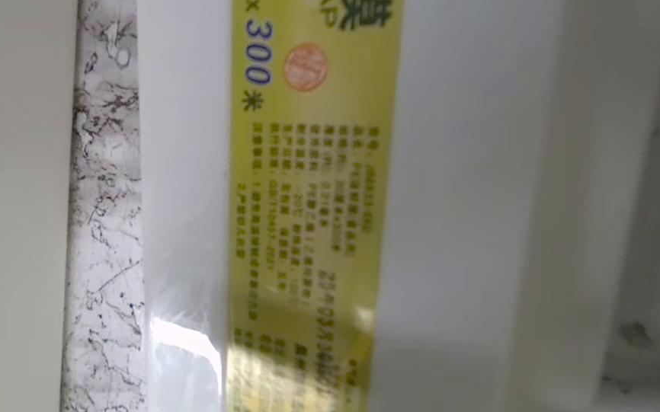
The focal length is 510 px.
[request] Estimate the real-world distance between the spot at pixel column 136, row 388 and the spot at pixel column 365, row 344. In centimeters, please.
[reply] Straight line: 9.7 cm.
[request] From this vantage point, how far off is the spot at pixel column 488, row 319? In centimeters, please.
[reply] Estimated at 10.4 cm.
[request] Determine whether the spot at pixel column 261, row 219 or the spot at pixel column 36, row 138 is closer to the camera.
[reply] the spot at pixel column 261, row 219
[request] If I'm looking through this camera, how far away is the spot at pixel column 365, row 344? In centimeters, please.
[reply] 10.8 cm from the camera.
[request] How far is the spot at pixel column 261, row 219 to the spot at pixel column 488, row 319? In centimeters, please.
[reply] Roughly 4.4 cm in a straight line.
